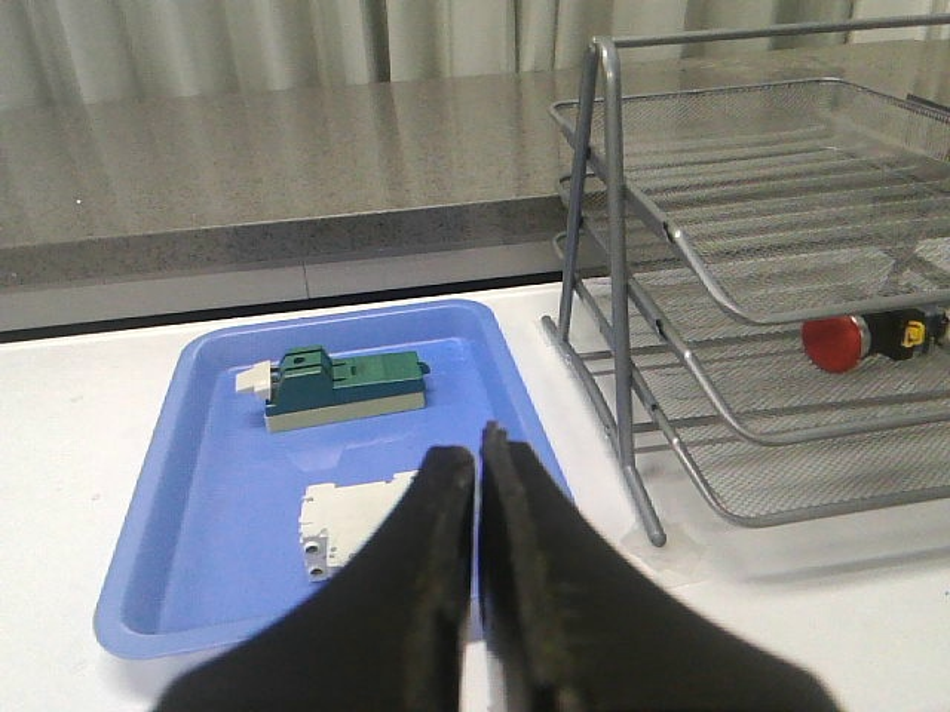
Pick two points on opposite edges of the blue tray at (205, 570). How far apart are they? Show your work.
Physical size: about 29.1 cm
Edge pixels: (121, 535), (510, 355)
Size in the image = sqrt((510 - 121)^2 + (535 - 355)^2) = 429 px
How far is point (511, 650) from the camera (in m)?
0.079
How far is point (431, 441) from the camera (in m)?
0.528
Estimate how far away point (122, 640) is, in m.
0.361
